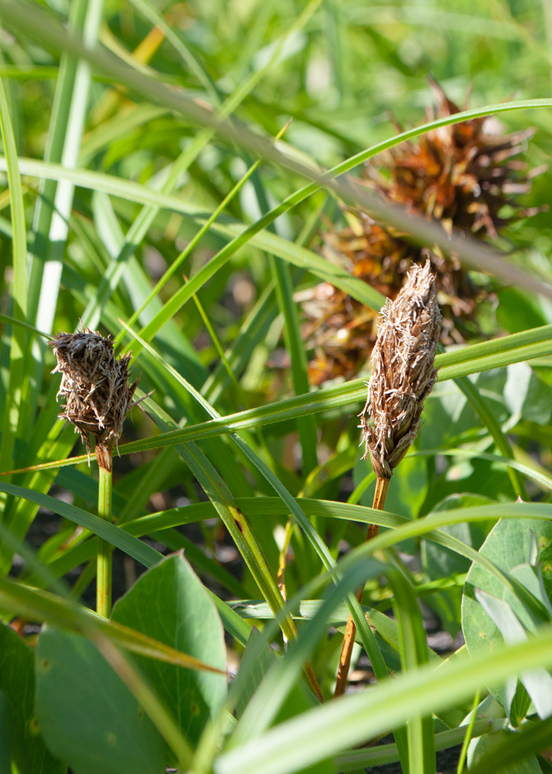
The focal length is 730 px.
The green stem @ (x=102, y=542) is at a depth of 15.7 cm.
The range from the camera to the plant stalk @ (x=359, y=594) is 15.5 cm.
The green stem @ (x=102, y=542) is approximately 0.3 cm in width.
